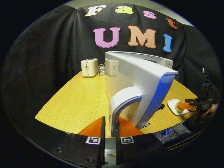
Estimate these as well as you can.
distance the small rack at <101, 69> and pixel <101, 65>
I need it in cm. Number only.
7.6
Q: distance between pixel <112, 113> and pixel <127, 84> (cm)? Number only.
6.7
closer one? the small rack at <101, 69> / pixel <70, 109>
pixel <70, 109>
